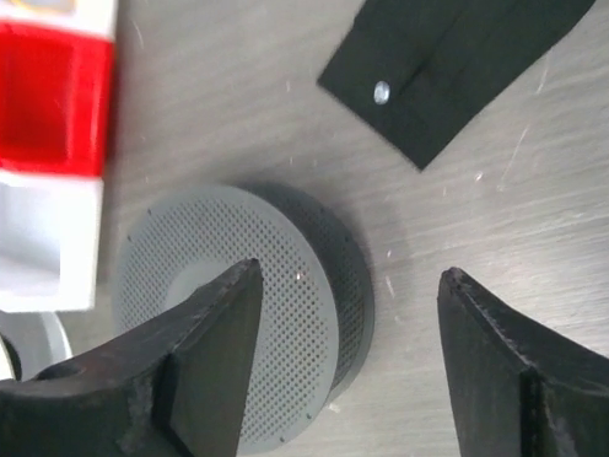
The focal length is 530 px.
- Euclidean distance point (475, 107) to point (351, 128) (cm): 9
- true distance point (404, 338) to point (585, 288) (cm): 13
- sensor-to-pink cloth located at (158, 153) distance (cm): Not in view
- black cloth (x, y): (483, 10)
